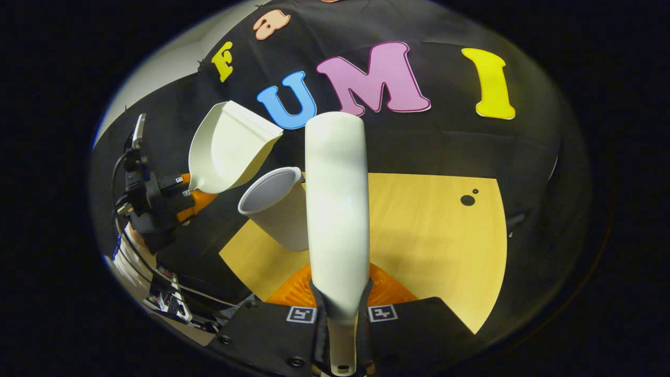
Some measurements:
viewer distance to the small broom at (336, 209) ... 3.5 in.
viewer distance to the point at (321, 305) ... 2.6 in.
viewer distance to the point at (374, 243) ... 15.9 in.
